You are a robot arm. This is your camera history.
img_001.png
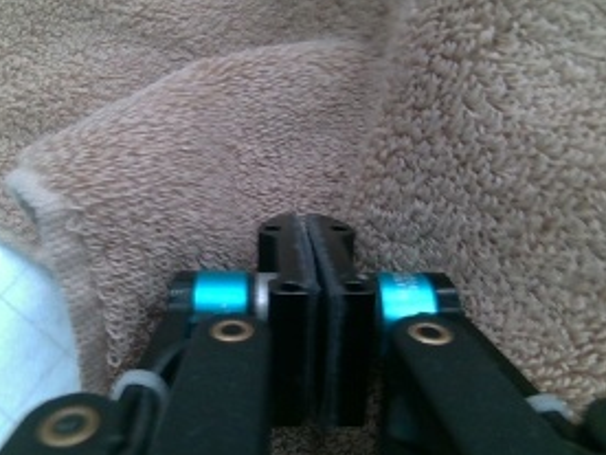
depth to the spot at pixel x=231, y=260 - 10.3 cm
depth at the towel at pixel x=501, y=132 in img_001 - 10.1 cm
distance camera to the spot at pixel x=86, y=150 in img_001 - 10.5 cm
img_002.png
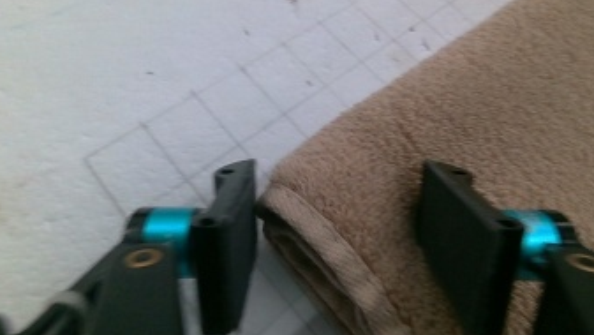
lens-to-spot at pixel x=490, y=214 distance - 7.3 cm
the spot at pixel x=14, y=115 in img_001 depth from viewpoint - 12.2 cm
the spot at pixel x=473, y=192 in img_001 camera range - 10.1 cm
